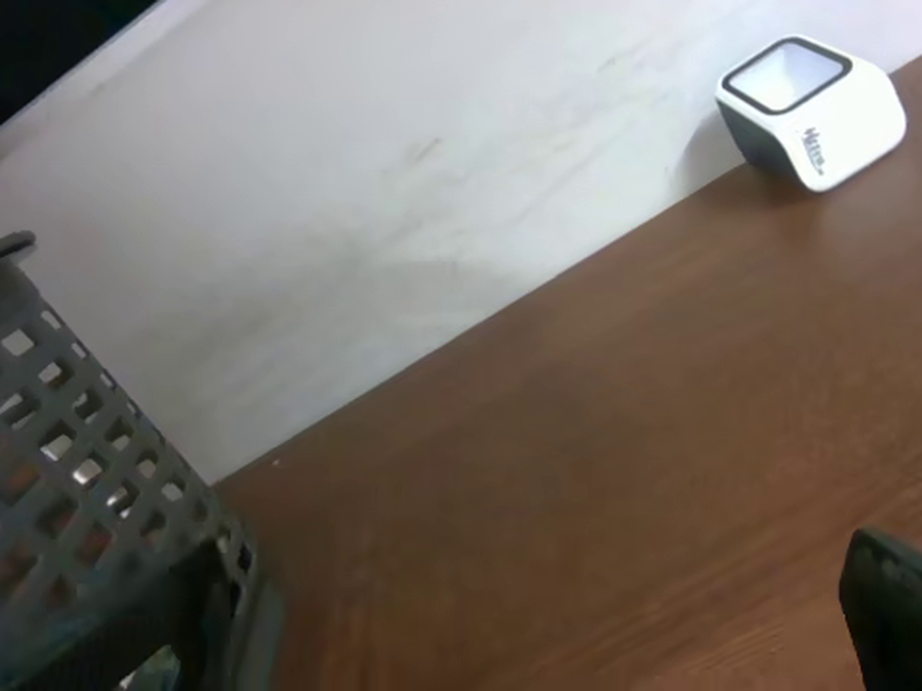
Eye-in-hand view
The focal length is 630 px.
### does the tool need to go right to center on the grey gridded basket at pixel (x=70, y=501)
No

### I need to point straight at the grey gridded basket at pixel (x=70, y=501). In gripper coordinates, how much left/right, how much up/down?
Left by 0.258 m, down by 0.153 m

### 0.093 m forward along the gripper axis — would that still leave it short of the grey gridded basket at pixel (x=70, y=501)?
Yes

